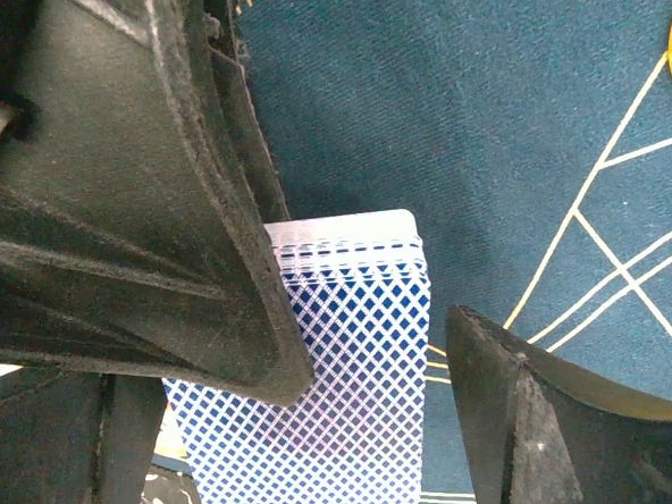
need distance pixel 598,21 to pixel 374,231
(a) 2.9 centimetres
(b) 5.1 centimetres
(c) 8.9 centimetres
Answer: (c) 8.9 centimetres
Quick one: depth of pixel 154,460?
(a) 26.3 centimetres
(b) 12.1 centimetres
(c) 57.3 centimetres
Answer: (a) 26.3 centimetres
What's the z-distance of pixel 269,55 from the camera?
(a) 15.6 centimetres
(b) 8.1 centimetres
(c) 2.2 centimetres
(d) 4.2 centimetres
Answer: (a) 15.6 centimetres
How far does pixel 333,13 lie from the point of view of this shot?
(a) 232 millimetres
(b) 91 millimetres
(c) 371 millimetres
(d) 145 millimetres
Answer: (d) 145 millimetres
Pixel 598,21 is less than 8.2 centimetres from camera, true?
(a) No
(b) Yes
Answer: (a) No
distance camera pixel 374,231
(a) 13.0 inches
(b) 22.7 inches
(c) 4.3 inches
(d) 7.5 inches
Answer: (c) 4.3 inches
